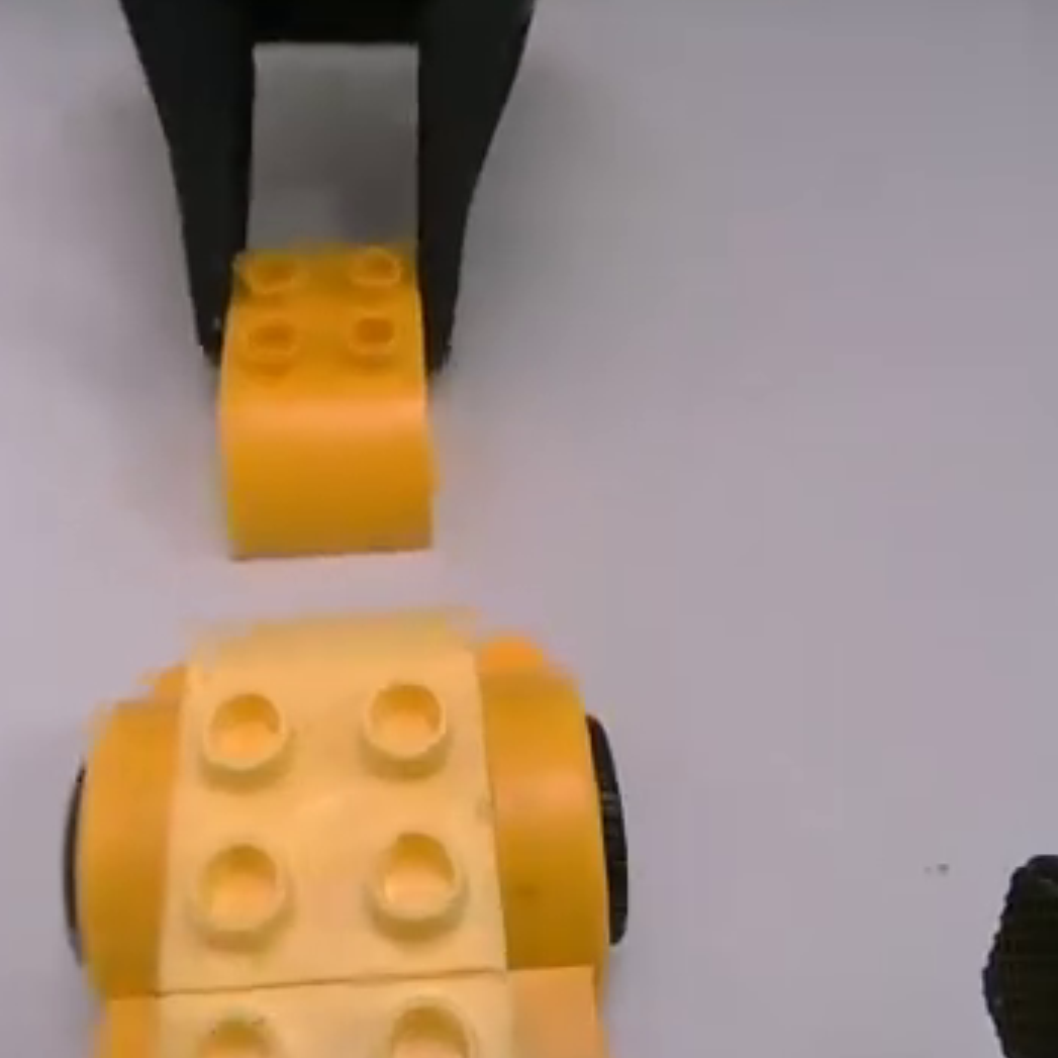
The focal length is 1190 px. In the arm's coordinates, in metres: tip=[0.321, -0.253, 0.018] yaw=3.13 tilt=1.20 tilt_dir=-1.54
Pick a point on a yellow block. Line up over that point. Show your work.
Yellow block: pixel (325, 416)
Where the gripper would land: (446, 998)
Gap right in the image: about -0.019 m
Gap up in the image: about 0.092 m
Image right, in the arm's axes = (cos(yaw), sin(yaw)) = (cos(3.13), sin(3.13)) = (-1.000, 0.012)
Image up, in the arm's axes = (-sin(yaw), cos(yaw)) = (-0.012, -1.000)
Move = gap right * image right + gap up * image up = -0.019 * (-1.000, 0.012) + 0.092 * (-0.012, -1.000) = (0.018, -0.092) m
Goal = tip + move = (0.321, -0.253) + (0.018, -0.092) = (0.339, -0.345) m
Distance to move = sqrt(0.018^2 + (-0.092)^2) = 0.094 m
Lined up before moving (within 0.02 m)? 0.094 >= 0.02, so no
